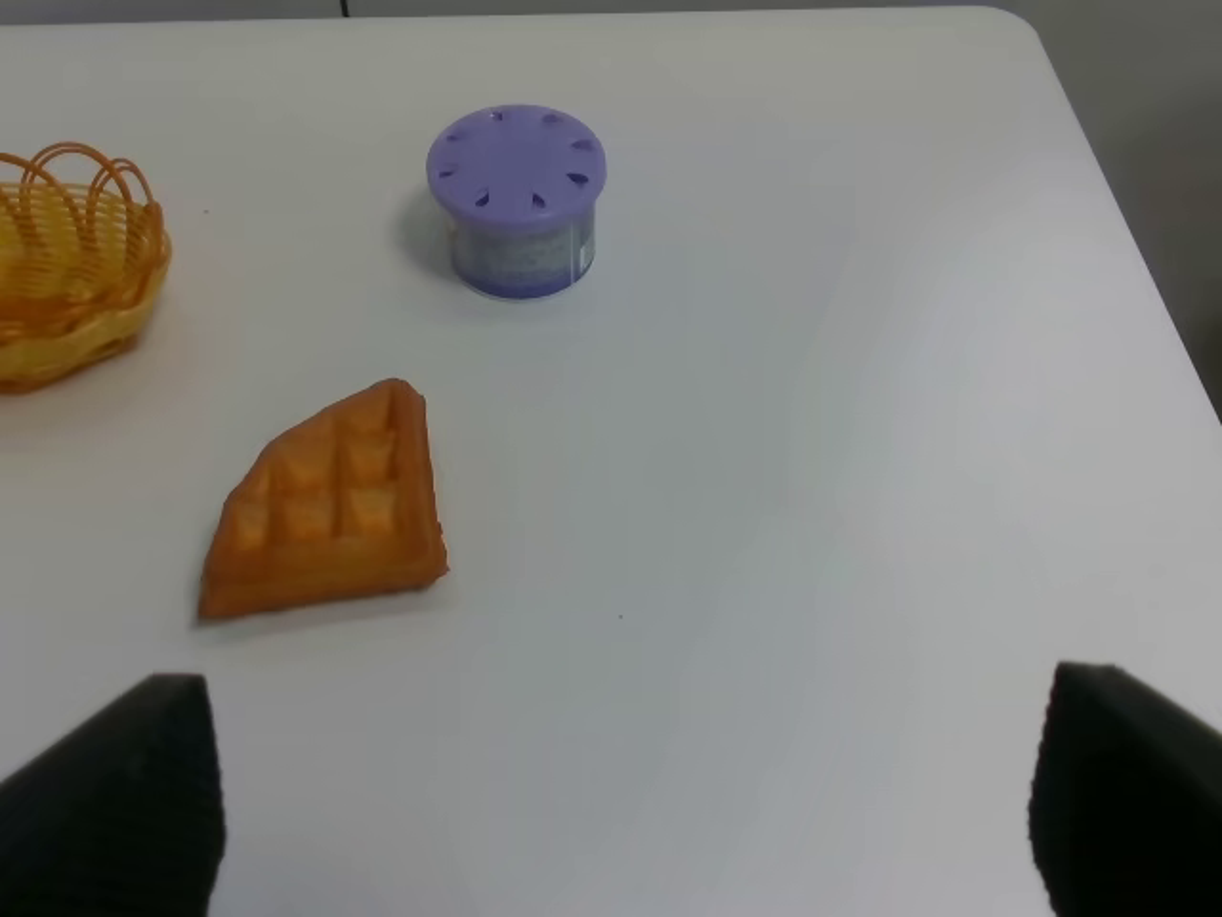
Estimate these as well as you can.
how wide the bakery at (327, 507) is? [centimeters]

The span of the bakery at (327, 507) from edge to edge is 7.4 centimeters.

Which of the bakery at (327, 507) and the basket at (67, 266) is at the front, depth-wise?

Depth-wise, of the bakery at (327, 507) and the basket at (67, 266), the nearer is the bakery.

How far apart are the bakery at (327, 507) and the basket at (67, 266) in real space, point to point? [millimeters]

From the bakery at (327, 507) to the basket at (67, 266) it is 191 millimeters.

